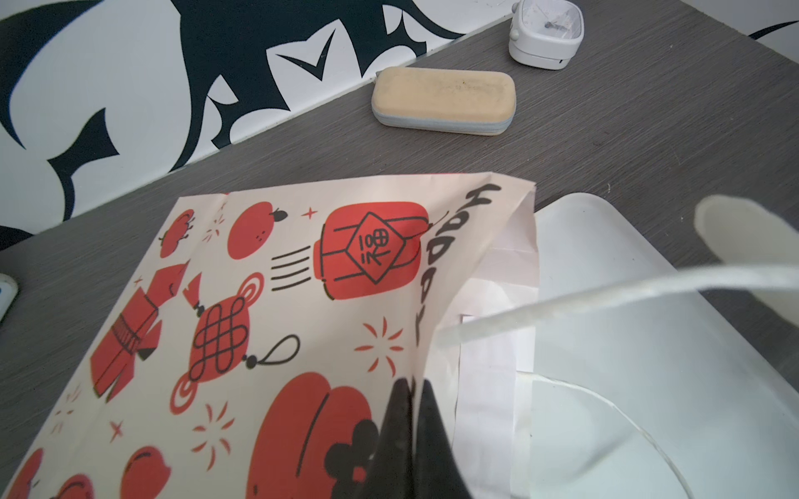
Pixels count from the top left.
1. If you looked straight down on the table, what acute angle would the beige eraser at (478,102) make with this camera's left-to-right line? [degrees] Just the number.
13
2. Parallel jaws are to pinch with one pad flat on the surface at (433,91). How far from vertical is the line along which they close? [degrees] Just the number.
12
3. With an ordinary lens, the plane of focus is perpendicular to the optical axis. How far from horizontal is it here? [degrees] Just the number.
24
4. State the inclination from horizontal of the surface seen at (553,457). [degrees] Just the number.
1
